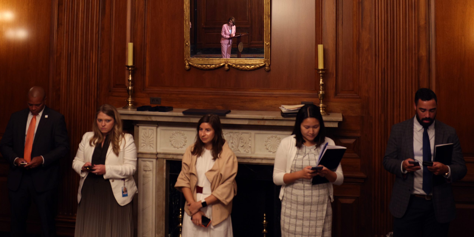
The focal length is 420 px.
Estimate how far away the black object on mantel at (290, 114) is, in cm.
421.5
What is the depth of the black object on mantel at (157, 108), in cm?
452.3
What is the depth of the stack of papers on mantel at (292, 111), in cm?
421.1
